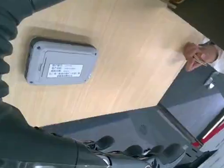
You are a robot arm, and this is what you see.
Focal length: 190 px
Operator: Roughly how long would you say the sensor @ 61,61 is in centimetres? Answer in a sentence.
Robot: The object referred to as the sensor @ 61,61 is roughly 12.6 centimetres long.
Operator: How far is the sensor @ 61,61 from where the picture was taken in centimetres? Answer in a sentence.
Robot: The image puts the sensor @ 61,61 at a depth of 33.4 centimetres.
